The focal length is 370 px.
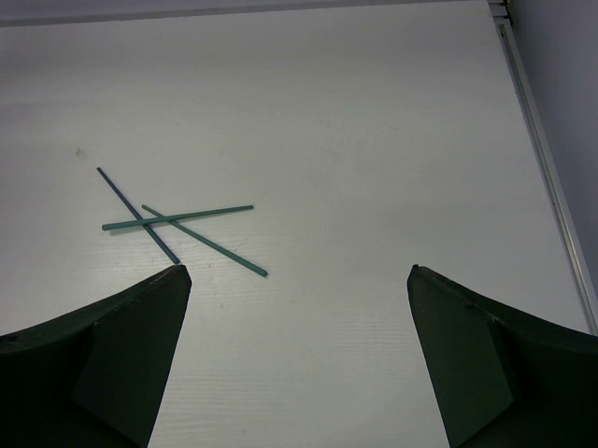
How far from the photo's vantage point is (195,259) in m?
0.442

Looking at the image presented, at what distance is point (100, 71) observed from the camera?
1.851 feet

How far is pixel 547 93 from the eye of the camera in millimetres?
508

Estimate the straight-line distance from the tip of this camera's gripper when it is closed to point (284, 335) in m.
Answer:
0.276

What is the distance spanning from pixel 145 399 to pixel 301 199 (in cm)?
36.9

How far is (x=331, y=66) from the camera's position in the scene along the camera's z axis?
1.781 ft

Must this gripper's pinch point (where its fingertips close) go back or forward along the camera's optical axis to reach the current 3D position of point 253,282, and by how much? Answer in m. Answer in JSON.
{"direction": "forward", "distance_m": 0.280}

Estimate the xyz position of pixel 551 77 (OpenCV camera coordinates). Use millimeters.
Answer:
(352, -199, 500)

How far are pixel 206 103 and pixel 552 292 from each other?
0.501 meters

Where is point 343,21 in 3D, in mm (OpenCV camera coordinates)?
(75, -318, 576)

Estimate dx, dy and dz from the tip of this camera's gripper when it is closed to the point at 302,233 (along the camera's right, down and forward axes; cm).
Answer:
(0.8, -0.7, 29.9)

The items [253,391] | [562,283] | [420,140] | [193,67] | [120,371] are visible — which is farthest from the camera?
[193,67]

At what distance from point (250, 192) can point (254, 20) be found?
0.310m

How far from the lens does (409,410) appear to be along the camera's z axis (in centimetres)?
37.2

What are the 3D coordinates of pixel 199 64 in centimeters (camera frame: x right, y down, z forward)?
(-14.7, -24.1, 55.8)

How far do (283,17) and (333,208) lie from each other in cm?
34.4

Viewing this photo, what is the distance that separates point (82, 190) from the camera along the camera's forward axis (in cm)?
48.6

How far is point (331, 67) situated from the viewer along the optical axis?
542 millimetres

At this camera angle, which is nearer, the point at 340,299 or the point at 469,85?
the point at 340,299

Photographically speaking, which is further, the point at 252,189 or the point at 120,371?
the point at 252,189

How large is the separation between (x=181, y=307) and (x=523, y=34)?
2.159 feet

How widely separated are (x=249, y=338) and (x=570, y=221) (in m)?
0.413

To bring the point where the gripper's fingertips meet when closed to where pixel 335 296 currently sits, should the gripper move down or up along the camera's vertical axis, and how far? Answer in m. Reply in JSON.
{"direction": "down", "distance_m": 0.063}

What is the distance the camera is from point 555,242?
0.429 m

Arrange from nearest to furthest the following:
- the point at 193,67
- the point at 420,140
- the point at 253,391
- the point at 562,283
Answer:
the point at 253,391 → the point at 562,283 → the point at 420,140 → the point at 193,67

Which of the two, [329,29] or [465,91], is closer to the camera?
[465,91]

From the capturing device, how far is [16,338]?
0.075 m
